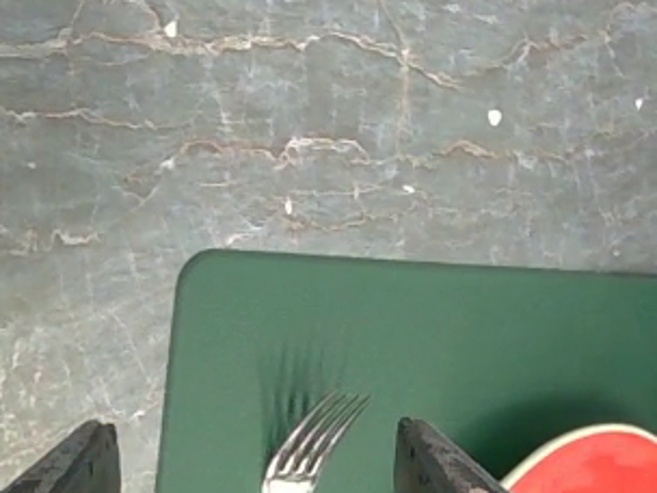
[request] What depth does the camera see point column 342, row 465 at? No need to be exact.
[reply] In camera coordinates, point column 342, row 465 has a depth of 39 cm.
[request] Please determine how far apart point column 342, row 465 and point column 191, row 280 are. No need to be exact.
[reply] The direct distance between point column 342, row 465 and point column 191, row 280 works out to 11 cm.
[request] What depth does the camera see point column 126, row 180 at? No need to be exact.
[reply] Point column 126, row 180 has a depth from the camera of 32 cm.
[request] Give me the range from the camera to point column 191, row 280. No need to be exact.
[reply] The range from the camera to point column 191, row 280 is 34 cm.
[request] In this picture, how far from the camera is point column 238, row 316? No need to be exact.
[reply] From the lens, point column 238, row 316 is about 35 cm away.
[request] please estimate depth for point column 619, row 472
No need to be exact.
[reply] The picture puts point column 619, row 472 at a depth of 48 cm.
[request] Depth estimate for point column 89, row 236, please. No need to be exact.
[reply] The camera's distance to point column 89, row 236 comes out to 31 cm.
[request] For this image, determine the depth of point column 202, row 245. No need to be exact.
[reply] Looking through the camera, point column 202, row 245 is about 34 cm away.
